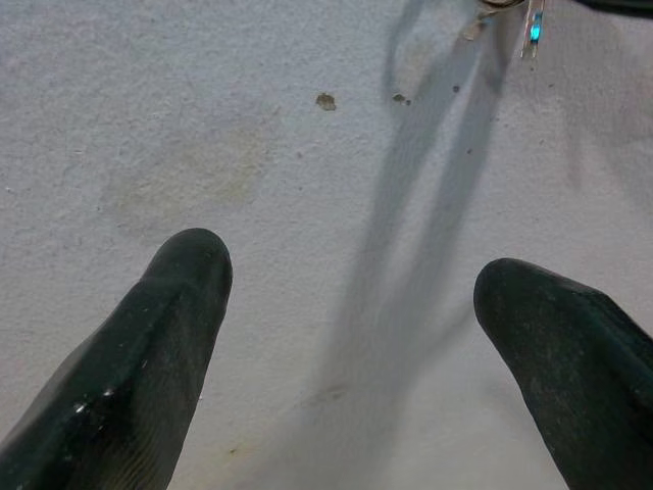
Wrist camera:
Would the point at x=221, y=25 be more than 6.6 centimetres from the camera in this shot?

Yes

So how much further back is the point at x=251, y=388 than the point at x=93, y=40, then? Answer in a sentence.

The point at x=251, y=388 sits deeper in the scene than the point at x=93, y=40, by 10.7 centimetres.

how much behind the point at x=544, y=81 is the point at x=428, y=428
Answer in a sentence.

Relative to the point at x=544, y=81, the point at x=428, y=428 is further back by 13.8 centimetres.

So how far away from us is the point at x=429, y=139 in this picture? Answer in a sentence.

Relative to the camera, the point at x=429, y=139 sits at a depth of 18.7 centimetres.

